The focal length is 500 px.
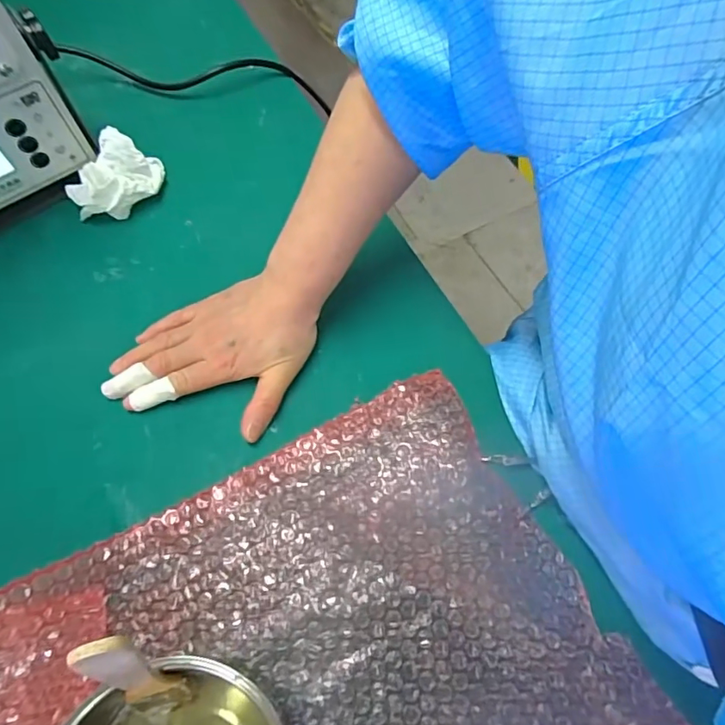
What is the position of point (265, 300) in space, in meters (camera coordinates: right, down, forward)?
(-0.071, -0.046, 0.364)

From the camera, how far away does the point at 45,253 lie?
0.438 m

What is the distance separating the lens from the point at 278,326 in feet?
1.195

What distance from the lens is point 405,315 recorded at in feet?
1.351

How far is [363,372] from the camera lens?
15.61 inches

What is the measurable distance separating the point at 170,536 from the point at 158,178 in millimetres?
318

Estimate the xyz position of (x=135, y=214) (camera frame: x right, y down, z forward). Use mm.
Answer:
(-207, -135, 454)

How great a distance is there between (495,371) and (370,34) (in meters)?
0.242

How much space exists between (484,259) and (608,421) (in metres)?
1.358

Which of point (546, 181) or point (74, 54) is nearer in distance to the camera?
point (546, 181)

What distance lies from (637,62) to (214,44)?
583 millimetres

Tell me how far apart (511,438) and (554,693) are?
0.157 meters

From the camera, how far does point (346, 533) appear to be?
1.100ft

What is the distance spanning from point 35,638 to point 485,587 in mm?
269

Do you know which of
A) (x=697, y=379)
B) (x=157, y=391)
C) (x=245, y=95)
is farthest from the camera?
(x=245, y=95)

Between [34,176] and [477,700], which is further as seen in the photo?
[34,176]

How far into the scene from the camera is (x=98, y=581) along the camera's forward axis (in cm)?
31.5

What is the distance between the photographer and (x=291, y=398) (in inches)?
15.01

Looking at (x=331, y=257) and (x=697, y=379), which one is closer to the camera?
(x=697, y=379)

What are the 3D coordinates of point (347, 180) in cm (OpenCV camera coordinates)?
(-1.0, -11.9, 32.4)

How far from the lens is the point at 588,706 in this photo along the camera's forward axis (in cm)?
29.6

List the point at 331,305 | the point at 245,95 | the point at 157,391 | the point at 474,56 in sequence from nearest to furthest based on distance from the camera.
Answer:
the point at 474,56 → the point at 157,391 → the point at 331,305 → the point at 245,95

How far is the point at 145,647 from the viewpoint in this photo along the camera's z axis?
1.013 ft
